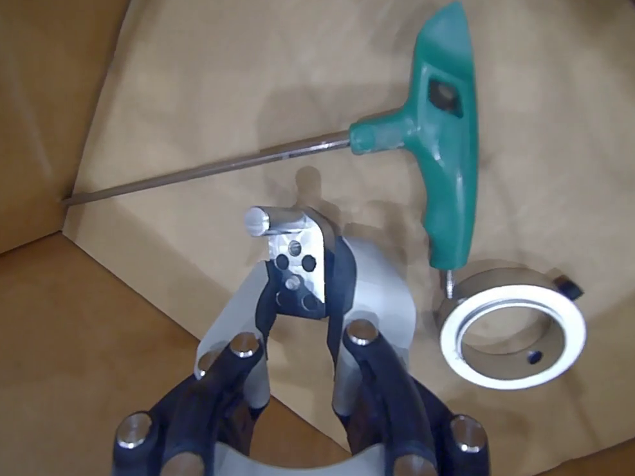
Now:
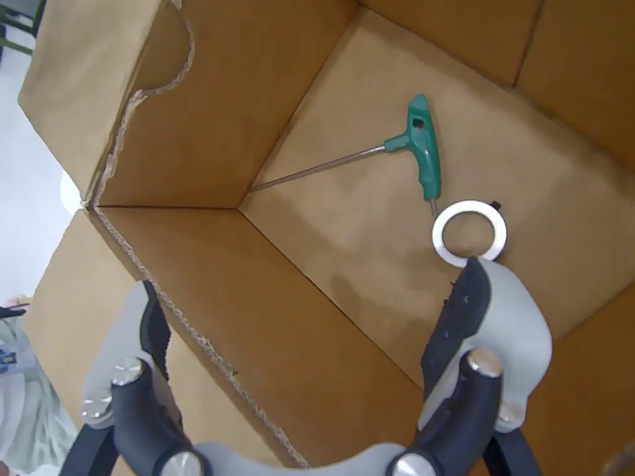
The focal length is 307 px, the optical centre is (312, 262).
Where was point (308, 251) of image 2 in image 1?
[207, 317]
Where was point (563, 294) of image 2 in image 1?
[627, 412]
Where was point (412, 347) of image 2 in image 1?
hidden
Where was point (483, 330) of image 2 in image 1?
moved
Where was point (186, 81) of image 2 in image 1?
out of view
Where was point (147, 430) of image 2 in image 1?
on the gripper
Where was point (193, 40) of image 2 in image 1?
out of view
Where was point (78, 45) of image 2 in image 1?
out of view
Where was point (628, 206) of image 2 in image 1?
out of view
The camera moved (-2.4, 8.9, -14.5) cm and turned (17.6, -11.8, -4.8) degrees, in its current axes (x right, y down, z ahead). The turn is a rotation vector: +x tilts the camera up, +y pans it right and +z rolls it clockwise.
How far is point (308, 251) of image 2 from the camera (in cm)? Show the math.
In image 1: (207, 317)
Lens distortion: small
With the camera's turn undone = (207, 317) rotated by (-17.6, 11.8, 4.8) degrees = (259, 411)
Disparity in y = 411 - 251 = 160 px
Pixels from centre = 411 - 262 = 149 px
Depth = (focal length · move down - pixels from centre · move ahead) / disparity = (307 · 8.9 - 149 · (-14.5)) / 160 = (2732.3 - (-2160.5)) / 160 = 4892.8 / 160 = 30.6 cm
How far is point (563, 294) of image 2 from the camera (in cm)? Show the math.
In image 1: (627, 412)
Lens distortion: too large to triangulate
Estimated depth ≈ 21.1 cm
